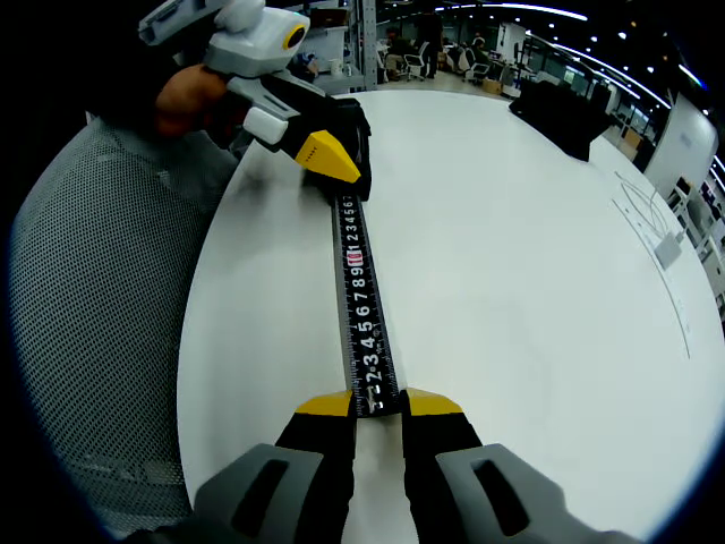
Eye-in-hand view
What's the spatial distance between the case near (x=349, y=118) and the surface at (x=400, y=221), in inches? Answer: Straight line: 3.8 inches.
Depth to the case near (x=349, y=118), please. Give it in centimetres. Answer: About 15.9 centimetres.
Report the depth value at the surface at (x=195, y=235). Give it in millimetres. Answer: The camera is 212 millimetres from the surface at (x=195, y=235).
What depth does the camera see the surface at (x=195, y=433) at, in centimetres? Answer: The camera is 10.6 centimetres from the surface at (x=195, y=433).
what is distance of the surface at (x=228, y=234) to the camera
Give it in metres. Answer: It's 0.201 metres away.
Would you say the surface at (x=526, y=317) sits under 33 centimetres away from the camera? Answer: Yes.
